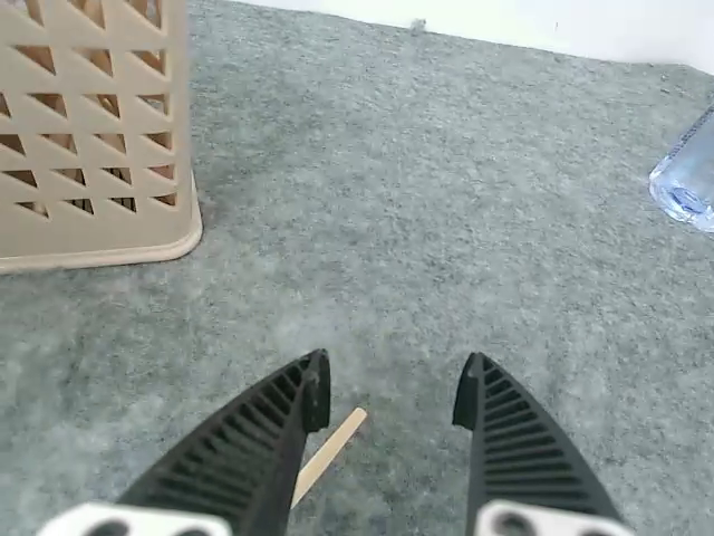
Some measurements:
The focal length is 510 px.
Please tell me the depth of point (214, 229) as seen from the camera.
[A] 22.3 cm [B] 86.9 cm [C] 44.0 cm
A
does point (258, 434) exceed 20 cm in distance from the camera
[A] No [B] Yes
A
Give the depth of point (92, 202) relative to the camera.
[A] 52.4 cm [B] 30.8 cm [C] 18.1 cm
C
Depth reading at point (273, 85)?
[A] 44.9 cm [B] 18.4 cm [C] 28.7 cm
C
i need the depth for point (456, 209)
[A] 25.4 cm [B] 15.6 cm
A
